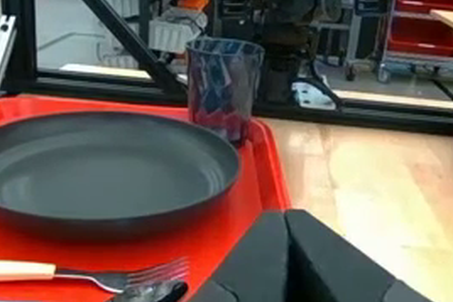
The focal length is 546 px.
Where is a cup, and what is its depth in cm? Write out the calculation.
Position in the image: (226, 87)
Opposite edges: (188, 90), (255, 90)
Size in the image = 255 - 188 = 67 px
True size ≈ 7.5 cm
Depth = focal length × true size / size in the image = 546 × 7.5 / 67 = 61.1 cm
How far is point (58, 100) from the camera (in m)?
0.689
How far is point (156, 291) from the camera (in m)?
0.332
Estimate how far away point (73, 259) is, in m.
0.392
